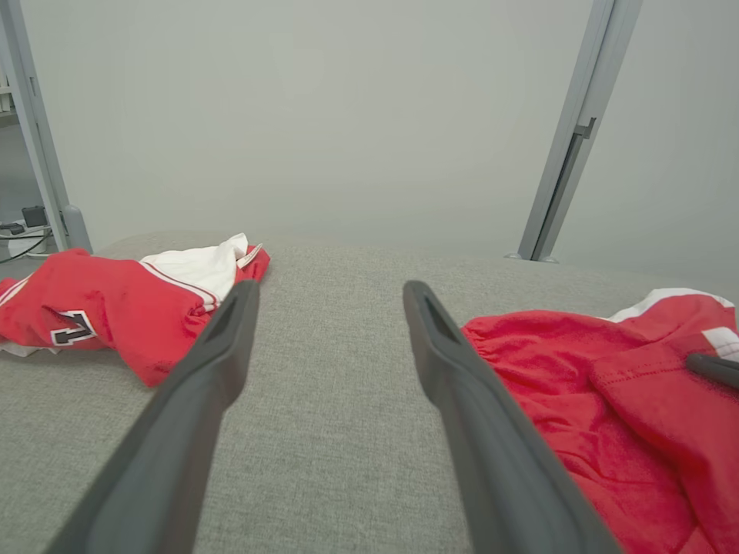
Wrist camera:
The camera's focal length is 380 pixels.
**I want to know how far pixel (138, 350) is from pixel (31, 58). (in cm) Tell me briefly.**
Measured point to point, pixel (138, 350) and pixel (31, 58) are 77.9 centimeters apart.

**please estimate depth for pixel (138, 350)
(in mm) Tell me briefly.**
The estimated depth of pixel (138, 350) from the camera is 226 millimeters.

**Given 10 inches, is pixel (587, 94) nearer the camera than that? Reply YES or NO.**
NO

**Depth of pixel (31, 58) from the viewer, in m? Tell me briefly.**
The z-distance from the camera to pixel (31, 58) is 0.625 meters.

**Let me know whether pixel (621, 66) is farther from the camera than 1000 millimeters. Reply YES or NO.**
NO

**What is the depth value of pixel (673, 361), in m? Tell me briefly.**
The depth of pixel (673, 361) is 0.235 meters.

